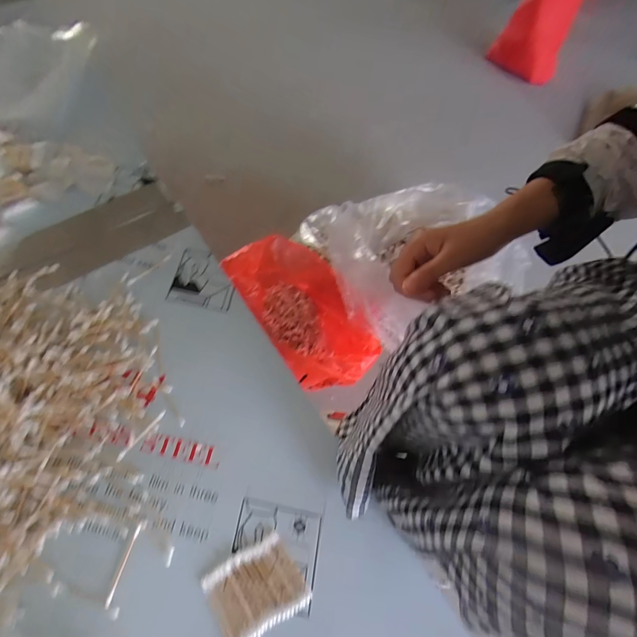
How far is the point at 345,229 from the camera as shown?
83.6 cm

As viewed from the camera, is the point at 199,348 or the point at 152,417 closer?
the point at 152,417

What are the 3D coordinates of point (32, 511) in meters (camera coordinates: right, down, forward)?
(-0.304, 0.203, 0.356)

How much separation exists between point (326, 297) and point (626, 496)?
2.440ft

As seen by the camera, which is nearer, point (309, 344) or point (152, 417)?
point (152, 417)

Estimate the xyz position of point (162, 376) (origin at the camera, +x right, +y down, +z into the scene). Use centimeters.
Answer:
(-20.2, 7.4, 43.7)

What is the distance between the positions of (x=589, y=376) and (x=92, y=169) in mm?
683

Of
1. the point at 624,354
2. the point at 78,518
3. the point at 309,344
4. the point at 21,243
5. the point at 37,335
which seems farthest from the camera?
the point at 309,344

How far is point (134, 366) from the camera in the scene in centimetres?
43.8

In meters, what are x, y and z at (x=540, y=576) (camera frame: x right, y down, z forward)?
(0.105, 0.123, 0.172)

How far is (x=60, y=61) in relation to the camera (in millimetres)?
695

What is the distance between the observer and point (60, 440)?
0.38 meters

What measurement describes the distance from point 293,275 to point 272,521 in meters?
0.61

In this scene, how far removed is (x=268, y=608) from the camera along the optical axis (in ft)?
1.16

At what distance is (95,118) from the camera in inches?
28.41

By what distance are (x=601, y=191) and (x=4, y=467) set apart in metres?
0.66

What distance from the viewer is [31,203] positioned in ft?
1.69

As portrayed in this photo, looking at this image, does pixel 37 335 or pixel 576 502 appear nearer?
pixel 576 502

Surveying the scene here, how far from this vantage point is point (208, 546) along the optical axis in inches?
14.60

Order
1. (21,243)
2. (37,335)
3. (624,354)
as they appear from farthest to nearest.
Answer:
(21,243), (37,335), (624,354)

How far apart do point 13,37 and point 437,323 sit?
1.05 m

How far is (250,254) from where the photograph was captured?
0.79m

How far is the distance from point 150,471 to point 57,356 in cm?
18.1
